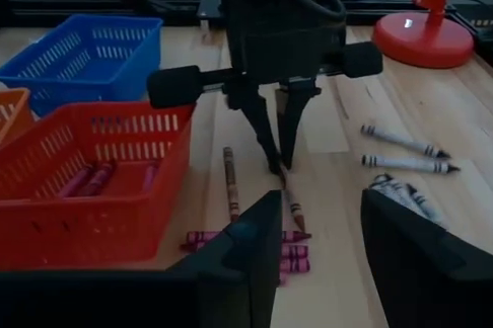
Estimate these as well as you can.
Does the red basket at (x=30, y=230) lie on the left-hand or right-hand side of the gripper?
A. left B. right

A. left

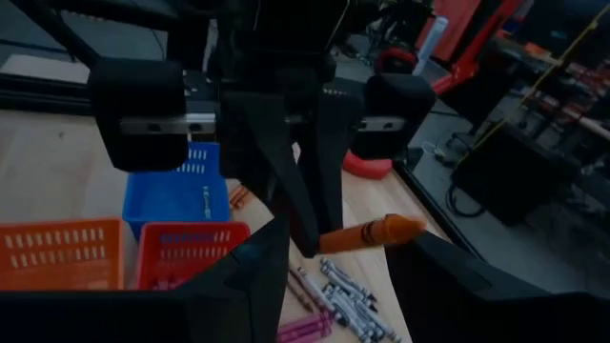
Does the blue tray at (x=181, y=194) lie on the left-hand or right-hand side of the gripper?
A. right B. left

B. left

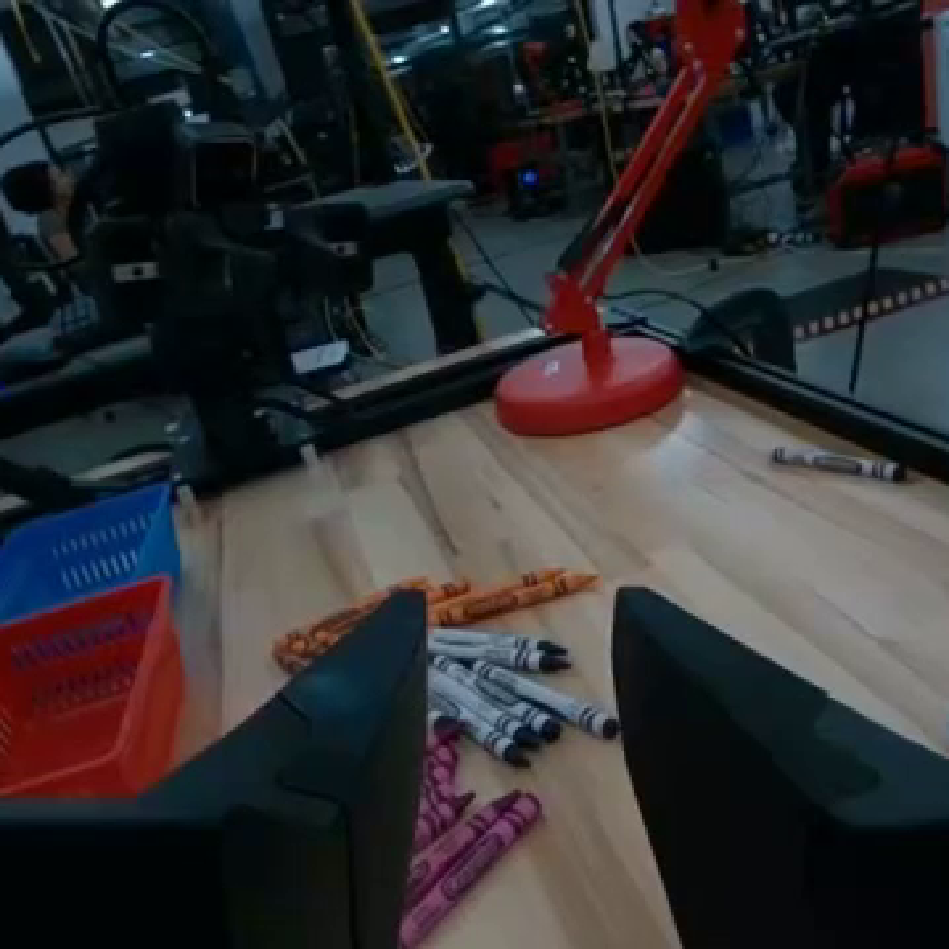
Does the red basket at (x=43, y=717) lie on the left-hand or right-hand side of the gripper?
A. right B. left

B. left

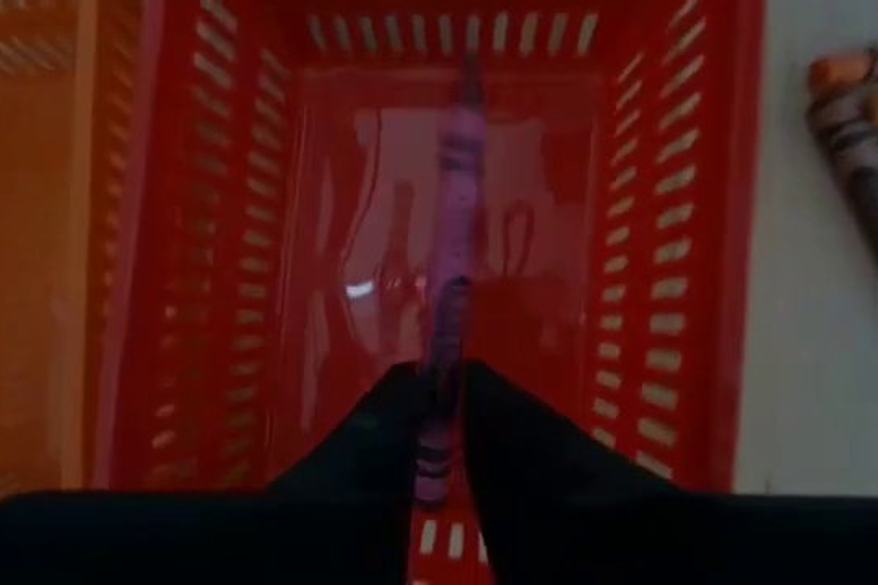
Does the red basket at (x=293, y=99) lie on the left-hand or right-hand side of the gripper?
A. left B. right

A. left

